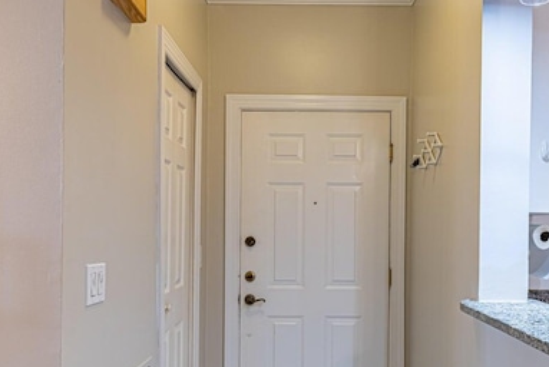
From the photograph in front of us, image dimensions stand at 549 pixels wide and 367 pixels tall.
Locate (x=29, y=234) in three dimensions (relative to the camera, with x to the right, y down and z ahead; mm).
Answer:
(-633, 136, 1260)

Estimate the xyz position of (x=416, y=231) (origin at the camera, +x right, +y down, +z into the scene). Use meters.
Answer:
(0.83, 0.28, 2.67)

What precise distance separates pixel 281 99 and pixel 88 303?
6.23ft

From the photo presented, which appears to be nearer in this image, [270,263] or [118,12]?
[118,12]

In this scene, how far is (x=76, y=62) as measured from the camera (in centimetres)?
135

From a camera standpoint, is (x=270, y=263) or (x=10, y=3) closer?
(x=10, y=3)

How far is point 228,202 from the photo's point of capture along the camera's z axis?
2.92 m

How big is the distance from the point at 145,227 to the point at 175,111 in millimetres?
778

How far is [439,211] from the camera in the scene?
7.24 ft

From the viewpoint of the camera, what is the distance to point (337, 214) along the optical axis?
9.52ft

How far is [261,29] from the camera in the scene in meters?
3.02

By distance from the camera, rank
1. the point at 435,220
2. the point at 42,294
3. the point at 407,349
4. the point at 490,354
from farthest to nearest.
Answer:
1. the point at 407,349
2. the point at 435,220
3. the point at 490,354
4. the point at 42,294

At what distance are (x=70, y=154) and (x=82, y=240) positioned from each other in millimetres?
238

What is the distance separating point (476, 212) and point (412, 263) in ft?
3.64

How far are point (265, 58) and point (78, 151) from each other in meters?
1.86

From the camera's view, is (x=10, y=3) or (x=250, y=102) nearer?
(x=10, y=3)

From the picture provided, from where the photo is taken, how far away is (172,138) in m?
2.35

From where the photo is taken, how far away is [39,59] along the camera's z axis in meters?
1.30

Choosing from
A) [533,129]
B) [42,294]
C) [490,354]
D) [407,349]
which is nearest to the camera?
[42,294]

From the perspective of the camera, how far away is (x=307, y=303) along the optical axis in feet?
9.38

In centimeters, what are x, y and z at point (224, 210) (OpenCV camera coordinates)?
(-30, 17, 293)

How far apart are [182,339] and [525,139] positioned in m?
1.91

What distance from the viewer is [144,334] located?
1803 mm
